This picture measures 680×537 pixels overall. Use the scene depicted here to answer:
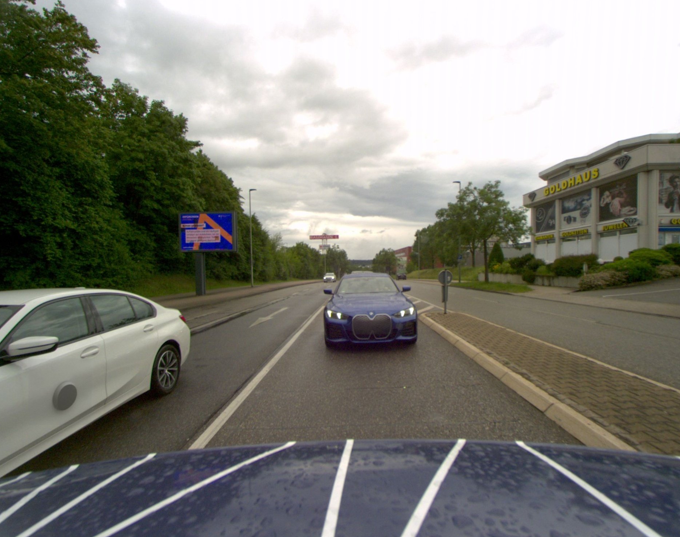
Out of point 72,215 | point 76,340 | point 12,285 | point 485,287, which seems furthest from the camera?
point 485,287

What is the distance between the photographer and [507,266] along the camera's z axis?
120 ft

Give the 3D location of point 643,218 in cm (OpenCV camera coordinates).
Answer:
(2365, -387, 2502)

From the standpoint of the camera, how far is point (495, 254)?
42.8 metres

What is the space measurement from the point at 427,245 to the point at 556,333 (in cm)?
7131

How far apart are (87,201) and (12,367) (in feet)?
60.4

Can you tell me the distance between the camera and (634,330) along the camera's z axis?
8.25 metres

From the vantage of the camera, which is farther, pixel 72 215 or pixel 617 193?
pixel 617 193

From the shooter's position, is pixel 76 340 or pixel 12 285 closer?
pixel 76 340

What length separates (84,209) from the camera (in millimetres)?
16732

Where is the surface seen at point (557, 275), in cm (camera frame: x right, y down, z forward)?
(1848, 57, 2737)

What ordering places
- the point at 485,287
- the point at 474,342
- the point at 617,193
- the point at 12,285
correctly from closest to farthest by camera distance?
the point at 474,342
the point at 12,285
the point at 485,287
the point at 617,193

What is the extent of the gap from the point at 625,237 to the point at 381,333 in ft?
104

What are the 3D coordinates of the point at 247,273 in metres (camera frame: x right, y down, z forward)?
(-12.17, 0.74, 44.13)

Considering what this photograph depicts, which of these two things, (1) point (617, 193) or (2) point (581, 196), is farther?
(2) point (581, 196)

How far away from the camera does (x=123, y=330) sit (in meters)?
3.99

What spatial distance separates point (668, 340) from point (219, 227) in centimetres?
2266

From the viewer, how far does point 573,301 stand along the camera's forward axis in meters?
15.3

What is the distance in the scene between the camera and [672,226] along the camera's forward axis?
24872 mm

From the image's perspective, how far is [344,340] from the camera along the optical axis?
6.08 metres

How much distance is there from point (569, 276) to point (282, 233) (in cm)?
4495

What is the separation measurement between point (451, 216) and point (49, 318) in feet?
92.8

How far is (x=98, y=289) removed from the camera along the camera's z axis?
20.7 metres
